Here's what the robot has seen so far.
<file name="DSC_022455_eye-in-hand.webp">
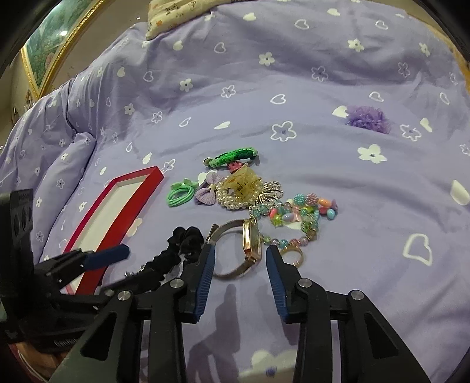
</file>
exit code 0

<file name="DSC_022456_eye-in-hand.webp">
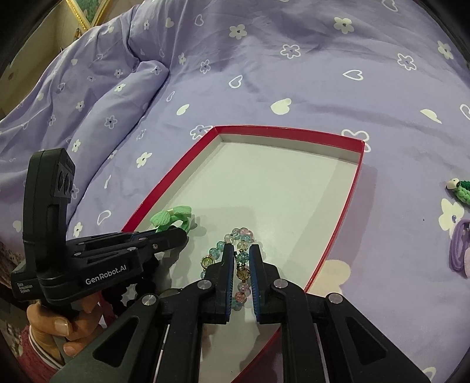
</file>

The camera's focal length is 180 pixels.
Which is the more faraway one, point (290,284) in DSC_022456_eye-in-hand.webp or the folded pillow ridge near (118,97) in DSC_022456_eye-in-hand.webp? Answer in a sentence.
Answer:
The folded pillow ridge near (118,97) in DSC_022456_eye-in-hand.webp is deeper.
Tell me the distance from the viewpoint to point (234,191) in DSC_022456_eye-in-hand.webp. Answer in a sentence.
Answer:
I'd say 7.7 inches.
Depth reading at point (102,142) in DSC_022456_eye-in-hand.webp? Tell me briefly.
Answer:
Around 16.6 inches.
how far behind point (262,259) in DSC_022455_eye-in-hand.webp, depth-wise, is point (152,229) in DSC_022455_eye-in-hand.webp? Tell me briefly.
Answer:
Roughly 3.1 inches farther from the camera.
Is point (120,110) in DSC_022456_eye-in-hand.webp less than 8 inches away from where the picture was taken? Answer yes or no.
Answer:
No
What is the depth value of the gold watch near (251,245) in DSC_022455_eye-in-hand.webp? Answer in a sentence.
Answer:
Its depth is about 6.0 inches.
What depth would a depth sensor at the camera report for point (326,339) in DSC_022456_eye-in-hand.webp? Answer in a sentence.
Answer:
The depth is 2.0 inches.
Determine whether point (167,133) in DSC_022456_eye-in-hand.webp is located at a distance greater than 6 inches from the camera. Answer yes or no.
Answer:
Yes
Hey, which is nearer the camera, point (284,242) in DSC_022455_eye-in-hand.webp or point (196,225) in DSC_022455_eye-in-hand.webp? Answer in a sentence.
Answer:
Point (284,242) in DSC_022455_eye-in-hand.webp is closer to the camera.
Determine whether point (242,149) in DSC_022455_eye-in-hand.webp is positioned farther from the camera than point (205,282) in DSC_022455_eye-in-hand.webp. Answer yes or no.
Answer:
Yes
